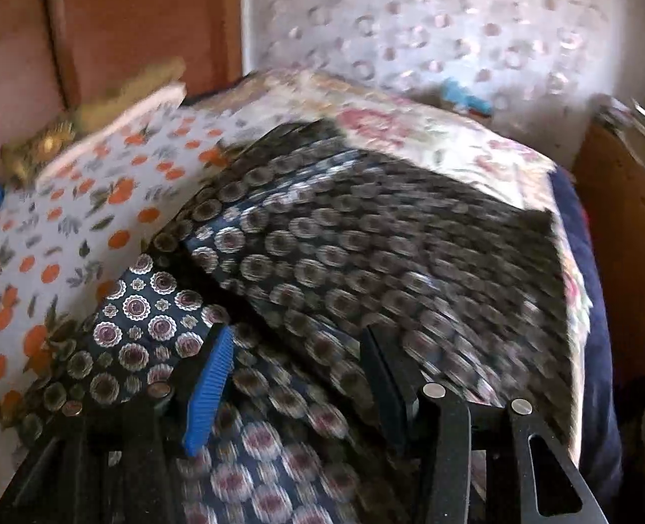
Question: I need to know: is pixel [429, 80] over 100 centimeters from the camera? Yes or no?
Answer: yes

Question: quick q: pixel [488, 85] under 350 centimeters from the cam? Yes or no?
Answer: yes

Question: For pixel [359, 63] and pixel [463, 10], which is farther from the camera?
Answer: pixel [359, 63]

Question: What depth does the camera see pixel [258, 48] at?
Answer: about 181 centimeters

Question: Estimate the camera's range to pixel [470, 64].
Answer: about 143 centimeters

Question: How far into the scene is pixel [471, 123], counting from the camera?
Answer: about 127 centimeters

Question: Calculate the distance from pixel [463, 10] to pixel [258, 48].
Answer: about 141 centimeters

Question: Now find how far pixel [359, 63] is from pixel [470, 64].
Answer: about 70 centimeters

